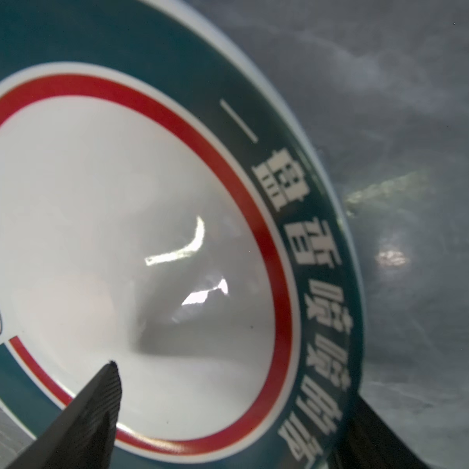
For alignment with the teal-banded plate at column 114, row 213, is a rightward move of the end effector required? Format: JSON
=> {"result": false}
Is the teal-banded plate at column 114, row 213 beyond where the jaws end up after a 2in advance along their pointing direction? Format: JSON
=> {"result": false}
